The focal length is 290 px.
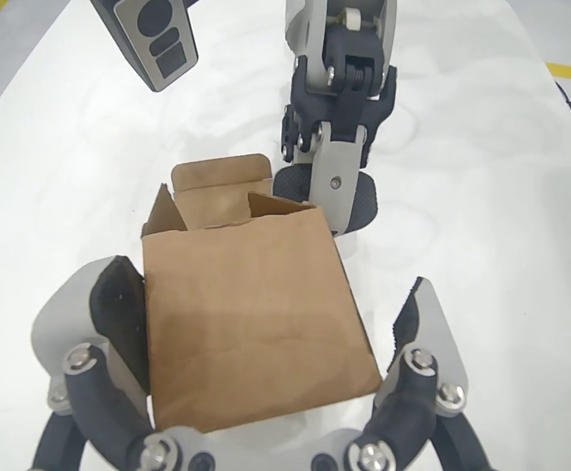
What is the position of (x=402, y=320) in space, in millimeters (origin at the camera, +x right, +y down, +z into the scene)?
(44, 32, 107)

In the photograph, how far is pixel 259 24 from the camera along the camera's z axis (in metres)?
0.342

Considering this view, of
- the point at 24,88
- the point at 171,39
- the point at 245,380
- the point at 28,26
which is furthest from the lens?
the point at 28,26

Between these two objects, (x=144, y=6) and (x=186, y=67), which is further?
(x=186, y=67)

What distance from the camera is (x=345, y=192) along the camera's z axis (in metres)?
0.143

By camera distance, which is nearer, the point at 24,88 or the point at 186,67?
the point at 186,67

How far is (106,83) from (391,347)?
350 millimetres

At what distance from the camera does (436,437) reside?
0.246 feet

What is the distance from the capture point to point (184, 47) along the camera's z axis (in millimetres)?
153

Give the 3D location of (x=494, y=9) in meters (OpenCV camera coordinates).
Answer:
(0.284, -0.306, 0.405)

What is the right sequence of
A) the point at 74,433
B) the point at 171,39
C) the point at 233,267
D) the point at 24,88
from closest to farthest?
the point at 74,433 → the point at 233,267 → the point at 171,39 → the point at 24,88

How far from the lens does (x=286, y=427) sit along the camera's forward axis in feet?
0.499

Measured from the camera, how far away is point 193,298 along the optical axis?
108mm

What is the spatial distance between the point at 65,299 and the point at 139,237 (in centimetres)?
13.8

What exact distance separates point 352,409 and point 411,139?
0.750ft

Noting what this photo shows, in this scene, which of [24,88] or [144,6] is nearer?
[144,6]

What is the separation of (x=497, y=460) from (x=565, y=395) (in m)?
0.066

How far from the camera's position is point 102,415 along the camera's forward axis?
0.184 feet

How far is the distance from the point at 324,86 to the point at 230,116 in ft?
0.522

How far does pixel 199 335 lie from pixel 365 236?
0.152 m

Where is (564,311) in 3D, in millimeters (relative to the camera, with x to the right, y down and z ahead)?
(198, 53, 199)

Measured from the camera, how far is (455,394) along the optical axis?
0.254 feet

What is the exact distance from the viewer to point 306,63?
133mm
